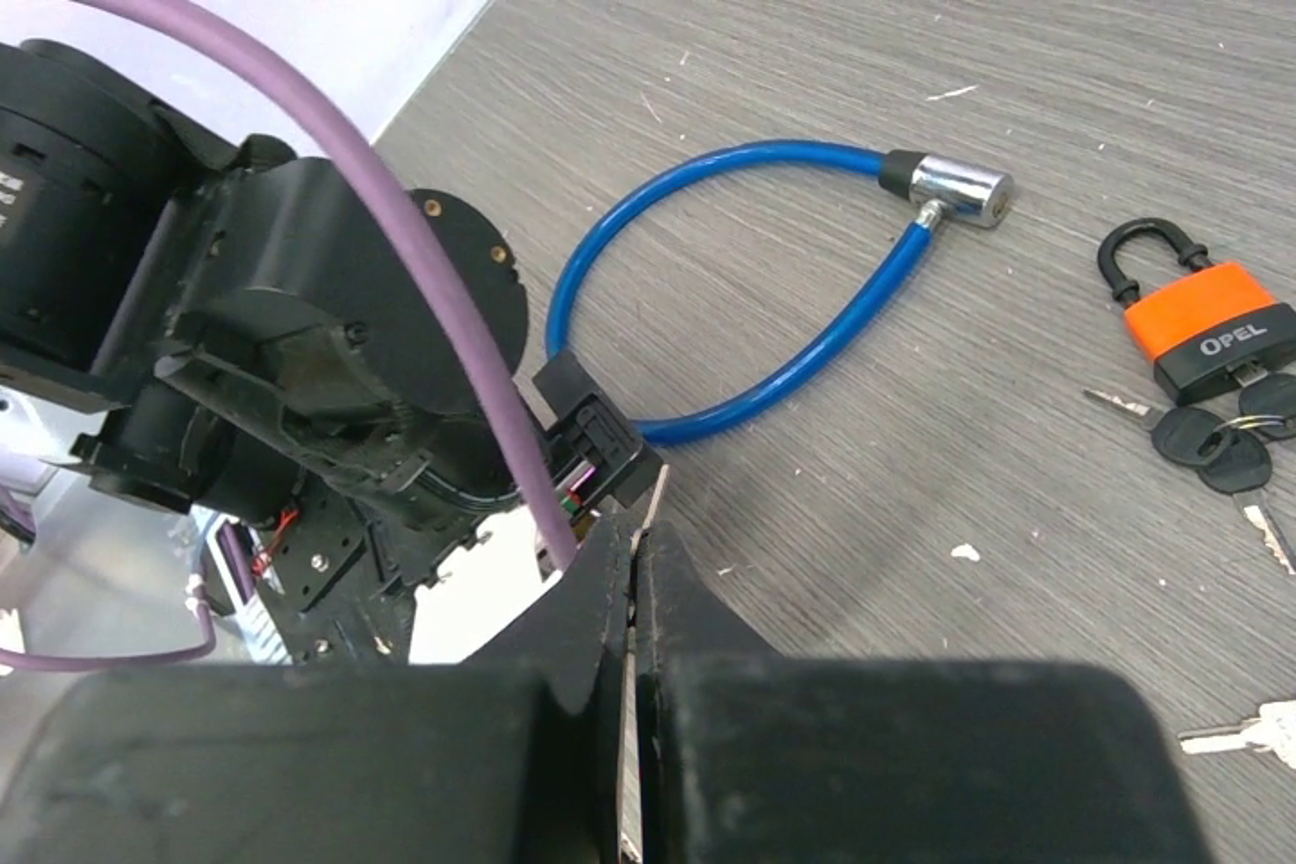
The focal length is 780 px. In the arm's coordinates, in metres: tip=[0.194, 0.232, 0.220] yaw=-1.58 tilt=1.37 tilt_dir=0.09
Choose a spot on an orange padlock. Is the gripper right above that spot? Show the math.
Orange padlock: at (1210, 324)
Going straight down, the gripper lands at: (882, 692)
Error right in the picture ≈ 0.143 m
Error up in the picture ≈ 0.114 m
Picture right, in the arm's axes = (cos(yaw), sin(yaw)) = (cos(-1.58), sin(-1.58)) = (-0.009, -1.000)
Picture up, in the arm's axes = (-sin(yaw), cos(yaw)) = (1.000, -0.009)
Move = error right × picture right + error up × picture up = 0.143 × (-0.009, -1.000) + 0.114 × (1.000, -0.009) = (0.113, -0.144) m
Goal = tip + move = (0.194, 0.232) + (0.113, -0.144) = (0.307, 0.088) m
Distance to move = √(0.113² + (-0.144)²) = 0.183 m
Lined up (within 0.02 m)? 0.183 ≥ 0.02, so no
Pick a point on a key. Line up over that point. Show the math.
Key: at (1237, 476)
Going straight down, the gripper lands at: (882, 692)
Error right in the picture ≈ 0.137 m
Error up in the picture ≈ 0.061 m
Picture right, in the arm's axes = (cos(yaw), sin(yaw)) = (cos(-1.58), sin(-1.58)) = (-0.009, -1.000)
Picture up, in the arm's axes = (-sin(yaw), cos(yaw)) = (1.000, -0.009)
Move = error right × picture right + error up × picture up = 0.137 × (-0.009, -1.000) + 0.061 × (1.000, -0.009) = (0.060, -0.138) m
Goal = tip + move = (0.194, 0.232) + (0.060, -0.138) = (0.254, 0.094) m
Distance to move = √(0.060² + (-0.138)²) = 0.150 m
Lined up before the move (within 0.02 m)? 0.150 ≥ 0.02, so no
